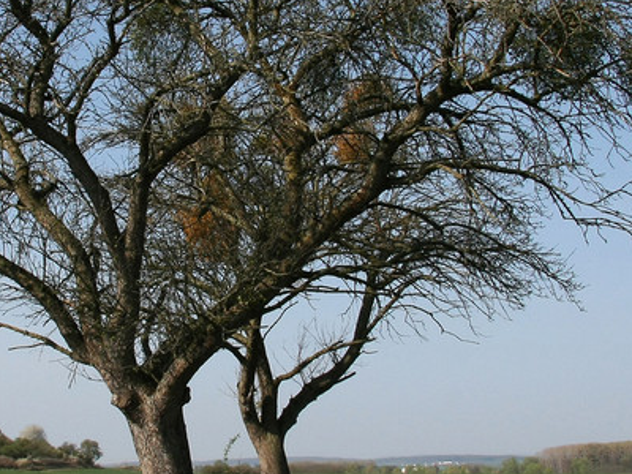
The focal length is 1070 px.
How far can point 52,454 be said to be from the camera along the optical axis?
146ft

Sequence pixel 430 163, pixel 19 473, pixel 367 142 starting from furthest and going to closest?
1. pixel 19 473
2. pixel 367 142
3. pixel 430 163

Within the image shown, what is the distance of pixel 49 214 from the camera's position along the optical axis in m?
13.6

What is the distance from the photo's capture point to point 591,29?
11533 millimetres

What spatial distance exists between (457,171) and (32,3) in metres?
5.78

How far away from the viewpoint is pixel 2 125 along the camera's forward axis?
13.7 meters

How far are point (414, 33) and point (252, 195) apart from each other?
112 inches

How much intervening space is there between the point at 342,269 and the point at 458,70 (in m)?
3.62

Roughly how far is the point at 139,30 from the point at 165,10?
0.45 m

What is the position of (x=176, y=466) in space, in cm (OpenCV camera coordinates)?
(-177, 290, 1360)

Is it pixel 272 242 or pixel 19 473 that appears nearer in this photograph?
pixel 272 242

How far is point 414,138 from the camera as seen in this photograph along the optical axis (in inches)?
549

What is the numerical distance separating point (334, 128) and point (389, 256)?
2.46 meters

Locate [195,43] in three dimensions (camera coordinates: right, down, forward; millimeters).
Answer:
(-1615, -2607, 14235)

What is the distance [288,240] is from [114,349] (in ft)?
8.72

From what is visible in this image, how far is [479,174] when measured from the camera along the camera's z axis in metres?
13.2

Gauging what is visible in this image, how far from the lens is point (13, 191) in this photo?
13867 millimetres

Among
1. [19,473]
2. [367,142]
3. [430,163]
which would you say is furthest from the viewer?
[19,473]

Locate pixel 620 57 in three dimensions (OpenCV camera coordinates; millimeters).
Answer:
(3229, -1944, 12044)

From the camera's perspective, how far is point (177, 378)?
13.3 meters

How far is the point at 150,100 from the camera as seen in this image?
12.7m

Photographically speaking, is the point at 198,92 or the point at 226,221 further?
the point at 226,221

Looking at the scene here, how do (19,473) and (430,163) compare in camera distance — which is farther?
(19,473)
